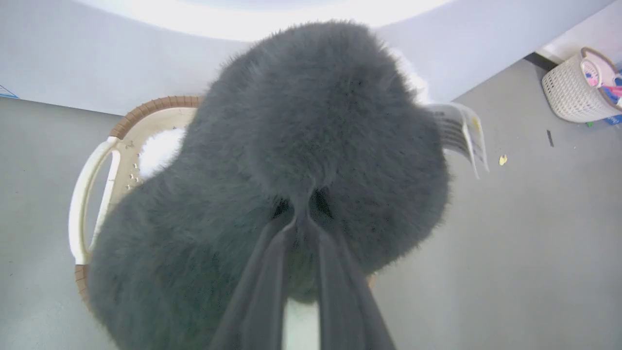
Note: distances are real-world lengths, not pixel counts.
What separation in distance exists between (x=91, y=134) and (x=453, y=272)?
2.366 ft

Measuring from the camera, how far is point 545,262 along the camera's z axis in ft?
2.01

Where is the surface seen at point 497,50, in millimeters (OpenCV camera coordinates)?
(164, -101, 195)

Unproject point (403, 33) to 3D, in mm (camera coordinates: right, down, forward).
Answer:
(76, -107, 185)

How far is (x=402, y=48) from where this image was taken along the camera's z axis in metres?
0.20

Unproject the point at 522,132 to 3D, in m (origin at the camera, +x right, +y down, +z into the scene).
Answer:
(0.698, -0.115, 0.739)

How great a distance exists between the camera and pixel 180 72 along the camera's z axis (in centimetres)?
24.2

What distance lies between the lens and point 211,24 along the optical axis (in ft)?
0.63

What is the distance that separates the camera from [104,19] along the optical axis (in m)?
0.18

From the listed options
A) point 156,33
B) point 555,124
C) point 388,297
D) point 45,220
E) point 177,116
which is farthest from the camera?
point 555,124

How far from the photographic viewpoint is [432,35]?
0.18 metres

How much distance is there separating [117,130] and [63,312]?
269 millimetres

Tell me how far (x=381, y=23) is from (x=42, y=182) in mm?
471

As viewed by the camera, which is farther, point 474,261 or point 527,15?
point 474,261

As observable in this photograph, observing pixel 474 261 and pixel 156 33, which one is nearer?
pixel 156 33

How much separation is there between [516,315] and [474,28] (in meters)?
0.68

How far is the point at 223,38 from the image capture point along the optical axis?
0.20 m

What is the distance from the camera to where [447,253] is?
1.681 ft

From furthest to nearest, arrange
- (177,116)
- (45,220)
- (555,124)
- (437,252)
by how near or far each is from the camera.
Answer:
(555,124) → (437,252) → (45,220) → (177,116)

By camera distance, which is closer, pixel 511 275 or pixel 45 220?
pixel 45 220

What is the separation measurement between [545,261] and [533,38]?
29.03 inches

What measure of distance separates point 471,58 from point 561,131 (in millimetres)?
1021

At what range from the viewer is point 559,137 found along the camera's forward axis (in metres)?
0.82
